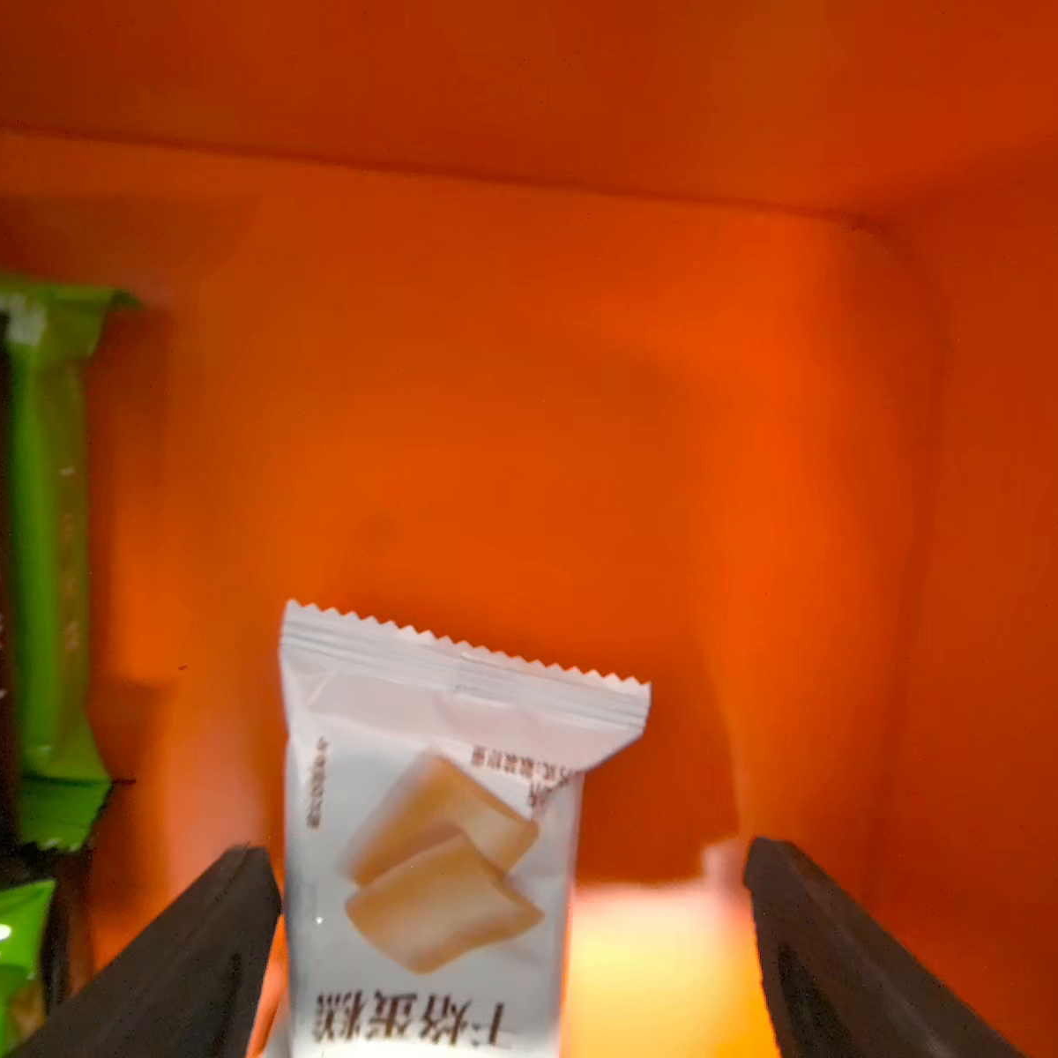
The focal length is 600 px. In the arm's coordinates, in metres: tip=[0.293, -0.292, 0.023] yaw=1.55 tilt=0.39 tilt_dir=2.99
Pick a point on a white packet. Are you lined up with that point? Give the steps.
White packet: at (444, 740)
Spot straight below the gripper: (498, 868)
Gap right in the picture ≈ -0.007 m
Gap up in the picture ≈ 0.023 m
Picture right, in the arm's axes = (cos(yaw), sin(yaw)) = (cos(1.55), sin(1.55)) = (0.021, 1.000)
Picture up, in the arm's axes = (-sin(yaw), cos(yaw)) = (-1.000, 0.021)
Move = gap right · picture right + gap up · picture up = -0.007 · (0.021, 1.000) + 0.023 · (-1.000, 0.021) = (-0.023, -0.007) m
Target = tip + move = (0.293, -0.292) + (-0.023, -0.007) = (0.270, -0.299) m
Length of the move = √((-0.023)² + (-0.007)²) = 0.024 m
Lined up (within 0.02 m)? 0.024 ≥ 0.02, so no
